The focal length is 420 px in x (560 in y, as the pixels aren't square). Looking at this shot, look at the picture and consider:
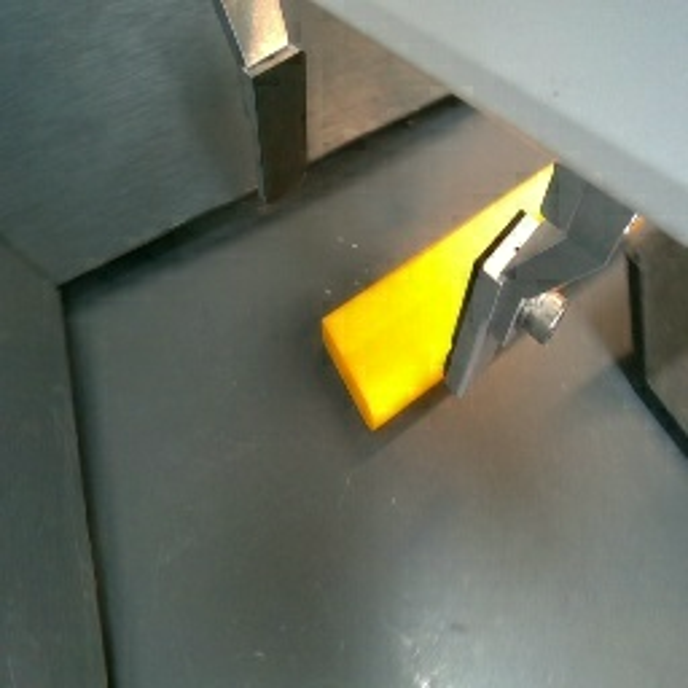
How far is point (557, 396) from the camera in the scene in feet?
0.553

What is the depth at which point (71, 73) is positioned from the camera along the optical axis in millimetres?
182

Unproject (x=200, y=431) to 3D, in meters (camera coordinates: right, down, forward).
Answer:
(-0.054, 0.025, 0.168)

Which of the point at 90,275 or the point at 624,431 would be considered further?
the point at 90,275

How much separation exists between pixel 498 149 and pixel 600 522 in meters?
0.153

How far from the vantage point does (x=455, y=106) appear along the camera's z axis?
0.247m

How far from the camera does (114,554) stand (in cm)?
15.0

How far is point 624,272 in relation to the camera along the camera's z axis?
7.58 inches

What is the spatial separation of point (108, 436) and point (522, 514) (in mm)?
161

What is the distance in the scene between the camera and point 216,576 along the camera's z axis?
0.477 feet

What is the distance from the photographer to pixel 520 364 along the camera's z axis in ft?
0.574

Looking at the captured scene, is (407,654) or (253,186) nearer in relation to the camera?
(407,654)

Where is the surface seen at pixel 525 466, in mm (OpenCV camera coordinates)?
(71, 34, 157)

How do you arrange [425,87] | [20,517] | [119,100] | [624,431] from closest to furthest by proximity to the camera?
[20,517], [624,431], [119,100], [425,87]

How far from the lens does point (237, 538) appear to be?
5.92 inches

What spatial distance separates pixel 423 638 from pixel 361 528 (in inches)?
1.30

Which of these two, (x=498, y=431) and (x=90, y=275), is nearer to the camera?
(x=498, y=431)

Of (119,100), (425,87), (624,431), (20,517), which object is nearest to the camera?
(20,517)

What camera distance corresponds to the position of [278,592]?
14.3 centimetres

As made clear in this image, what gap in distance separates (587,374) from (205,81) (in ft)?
0.643

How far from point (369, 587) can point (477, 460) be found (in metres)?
0.054

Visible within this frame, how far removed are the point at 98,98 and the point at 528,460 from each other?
215 mm

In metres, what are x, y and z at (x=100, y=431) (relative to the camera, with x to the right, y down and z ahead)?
(-0.095, 0.026, 0.170)
